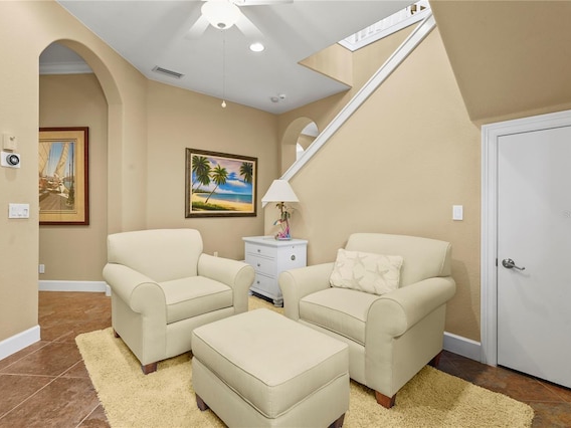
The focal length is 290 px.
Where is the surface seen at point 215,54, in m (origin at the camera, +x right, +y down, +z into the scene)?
(-0.82, -1.86, 3.41)

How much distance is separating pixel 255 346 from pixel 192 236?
1817 mm

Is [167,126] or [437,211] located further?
[167,126]

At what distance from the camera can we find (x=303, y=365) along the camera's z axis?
4.35 feet

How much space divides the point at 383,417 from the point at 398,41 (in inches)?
165

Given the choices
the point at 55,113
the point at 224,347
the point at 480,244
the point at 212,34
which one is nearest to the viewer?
the point at 224,347

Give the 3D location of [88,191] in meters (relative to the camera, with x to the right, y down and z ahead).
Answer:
(-2.59, -0.30, 3.81)

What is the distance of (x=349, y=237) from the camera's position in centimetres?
304

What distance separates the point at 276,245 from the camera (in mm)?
3305

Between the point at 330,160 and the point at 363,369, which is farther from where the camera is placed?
the point at 330,160

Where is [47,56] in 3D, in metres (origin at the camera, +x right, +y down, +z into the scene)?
(-2.96, -1.96, 3.59)

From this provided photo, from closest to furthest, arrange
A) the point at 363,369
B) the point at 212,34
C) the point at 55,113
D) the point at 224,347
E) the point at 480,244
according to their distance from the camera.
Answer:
the point at 224,347 < the point at 363,369 < the point at 480,244 < the point at 212,34 < the point at 55,113

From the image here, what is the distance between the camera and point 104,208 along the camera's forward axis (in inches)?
151

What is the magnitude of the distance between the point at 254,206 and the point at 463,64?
389 centimetres

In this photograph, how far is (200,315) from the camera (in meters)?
2.26

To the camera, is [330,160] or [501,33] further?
[330,160]

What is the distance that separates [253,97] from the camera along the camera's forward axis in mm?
4792

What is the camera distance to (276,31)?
3.00 metres

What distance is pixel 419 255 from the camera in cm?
232

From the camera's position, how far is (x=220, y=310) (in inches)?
94.4

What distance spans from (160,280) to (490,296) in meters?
2.71

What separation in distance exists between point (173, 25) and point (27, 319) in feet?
9.69

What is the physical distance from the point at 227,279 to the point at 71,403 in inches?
49.2
